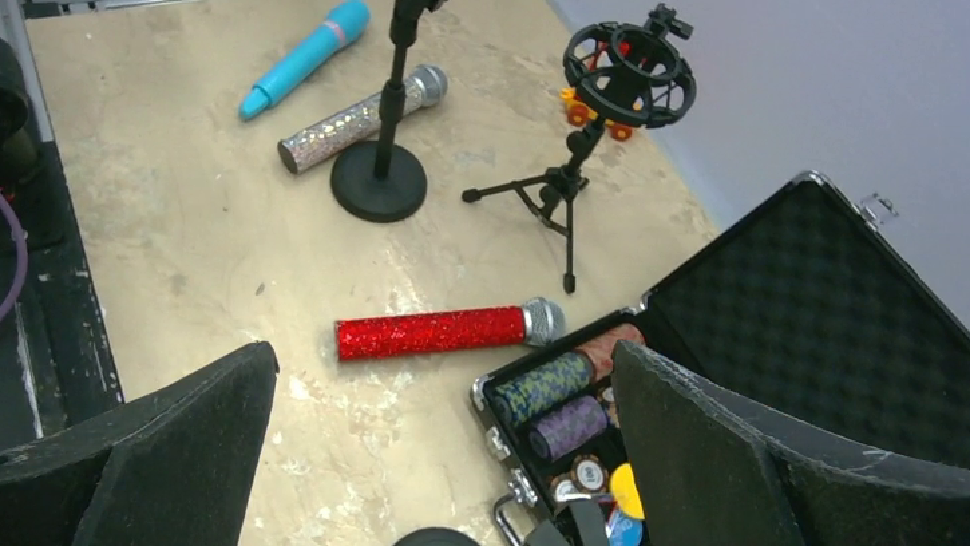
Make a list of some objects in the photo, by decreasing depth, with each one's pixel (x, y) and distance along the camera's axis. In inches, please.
orange toy vehicle: [578, 114]; 30.5 in
silver glitter microphone: [426, 86]; 27.7 in
black microphone stand: [563, 182]; 23.9 in
red glitter microphone: [539, 321]; 22.6 in
poker chip: [588, 474]; 21.2 in
poker chip: [624, 490]; 21.0 in
black tripod shock mount: [630, 75]; 14.7 in

